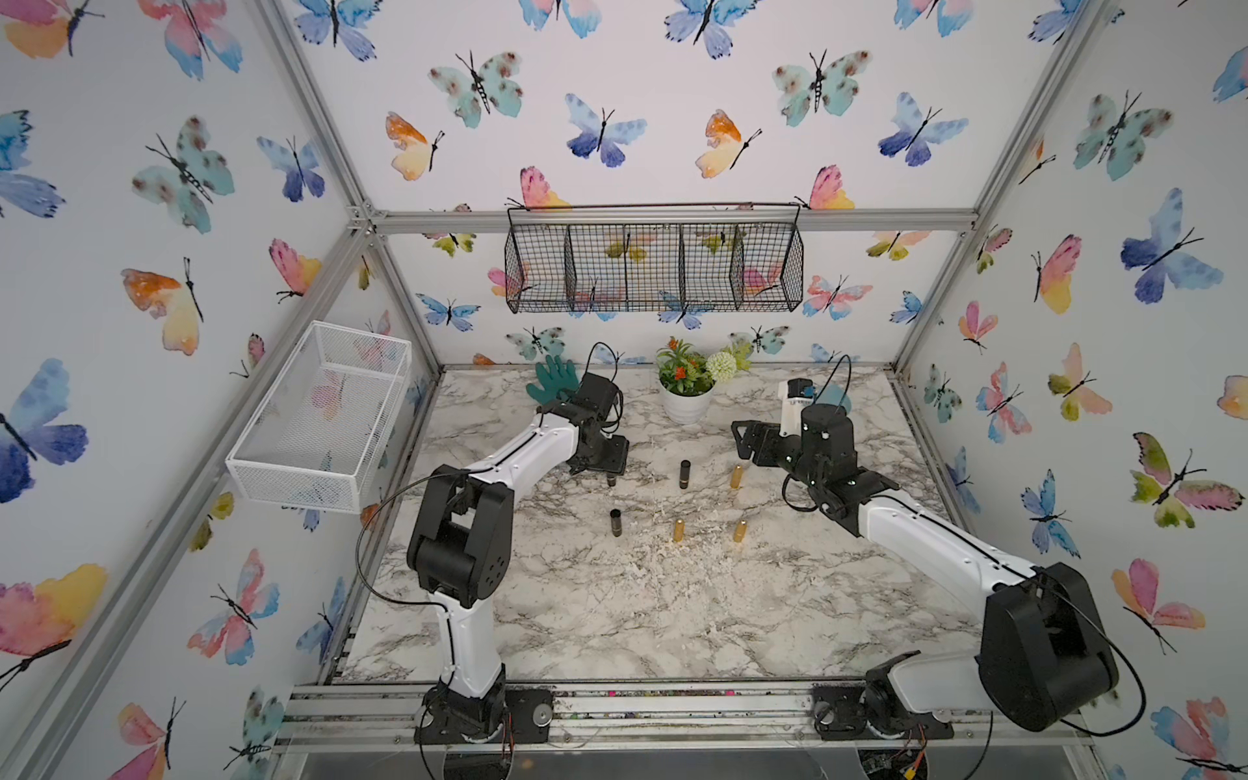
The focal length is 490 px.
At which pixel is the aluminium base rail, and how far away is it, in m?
(318, 715), 0.763 m
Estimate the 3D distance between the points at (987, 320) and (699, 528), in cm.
69.9
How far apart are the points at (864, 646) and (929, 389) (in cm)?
64.2
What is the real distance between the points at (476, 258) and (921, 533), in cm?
93.9
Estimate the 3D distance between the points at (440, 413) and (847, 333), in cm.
99.7
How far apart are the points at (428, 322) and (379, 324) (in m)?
0.134
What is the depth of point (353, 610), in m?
0.904
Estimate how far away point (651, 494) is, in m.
1.002
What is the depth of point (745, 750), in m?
0.729
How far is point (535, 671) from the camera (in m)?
0.800
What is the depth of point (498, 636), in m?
0.838
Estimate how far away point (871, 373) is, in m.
1.230
